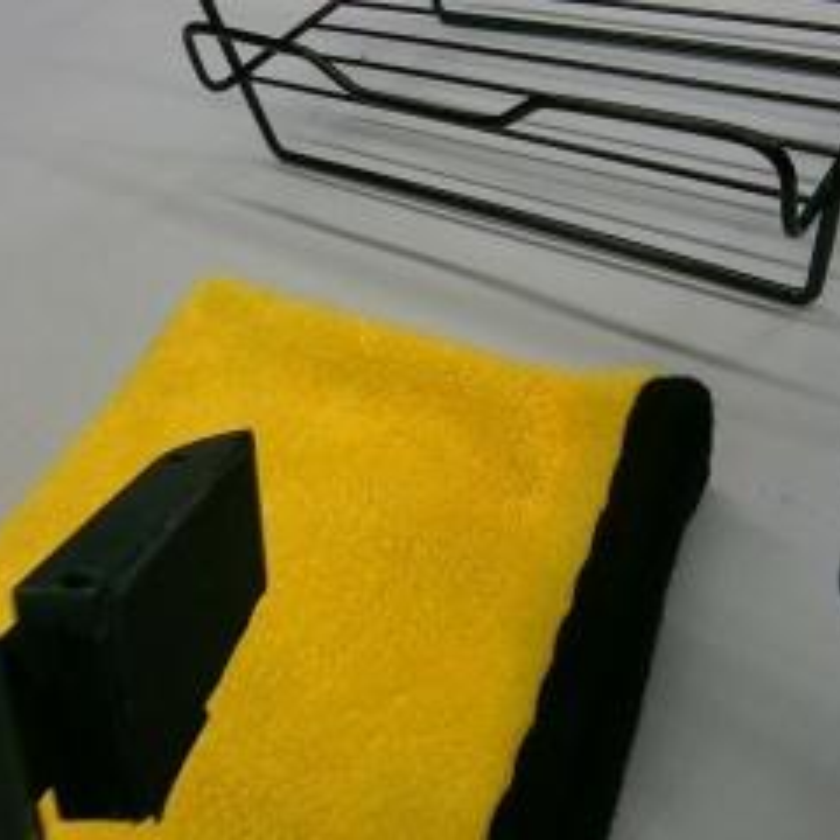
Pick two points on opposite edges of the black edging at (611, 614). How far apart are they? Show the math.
Physical size ~ 1.5 cm
Opposite edges: (574, 602), (657, 630)
Size in pixels = sqrt((657 - 574)**2 + (630 - 602)**2) = 88 px
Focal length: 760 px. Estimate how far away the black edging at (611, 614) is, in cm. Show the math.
Depth = focal length * physical size / size in pixels = 760 * 1.5 / 88 = 13.0 cm
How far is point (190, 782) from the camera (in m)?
0.136
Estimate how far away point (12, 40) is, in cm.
41.8
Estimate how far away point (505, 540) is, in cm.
15.1
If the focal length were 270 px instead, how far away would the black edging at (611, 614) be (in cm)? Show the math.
Depth = focal length * physical size / size in pixels = 270 * 1.5 / 88 = 4.6 cm
